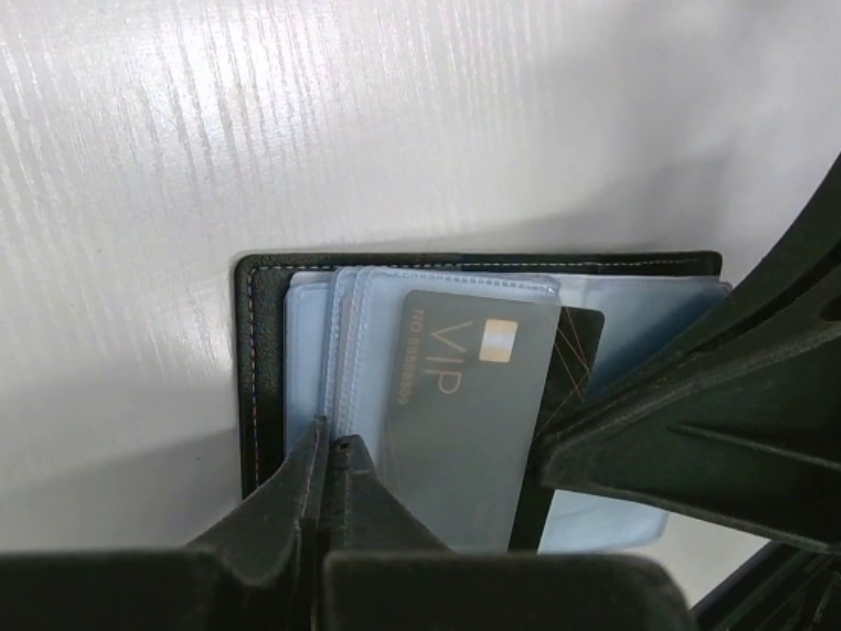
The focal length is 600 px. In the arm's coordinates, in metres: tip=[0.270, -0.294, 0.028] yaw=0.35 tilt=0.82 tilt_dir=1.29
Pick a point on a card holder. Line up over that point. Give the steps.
Card holder: at (262, 275)
Going straight down, the gripper lands at: (318, 434)
Error right in the image ≈ -0.014 m
Error up in the image ≈ 0.042 m
Image right, in the arm's axes = (cos(yaw), sin(yaw)) = (cos(0.35), sin(0.35)) = (0.939, 0.343)
Image up, in the arm's axes = (-sin(yaw), cos(yaw)) = (-0.343, 0.939)
Move = error right · image right + error up · image up = -0.014 · (0.939, 0.343) + 0.042 · (-0.343, 0.939) = (-0.028, 0.035) m
Target = tip + move = (0.270, -0.294) + (-0.028, 0.035) = (0.242, -0.259) m
Distance to move = √((-0.028)² + 0.035²) = 0.045 m
Lined up before moving (within 0.02 m)? 0.045 ≥ 0.02, so no
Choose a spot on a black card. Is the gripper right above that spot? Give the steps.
Black card: at (489, 372)
Going straight down, the gripper lands at: (318, 434)
Error right in the image ≈ 0.037 m
Error up in the image ≈ 0.017 m
Image right, in the arm's axes = (cos(yaw), sin(yaw)) = (cos(0.35), sin(0.35)) = (0.939, 0.343)
Image up, in the arm's axes = (-sin(yaw), cos(yaw)) = (-0.343, 0.939)
Move = error right · image right + error up · image up = 0.037 · (0.939, 0.343) + 0.017 · (-0.343, 0.939) = (0.029, 0.029) m
Target = tip + move = (0.270, -0.294) + (0.029, 0.029) = (0.299, -0.265) m
Distance to move = √(0.029² + 0.029²) = 0.041 m
Lined up (within 0.02 m)? 0.041 ≥ 0.02, so no
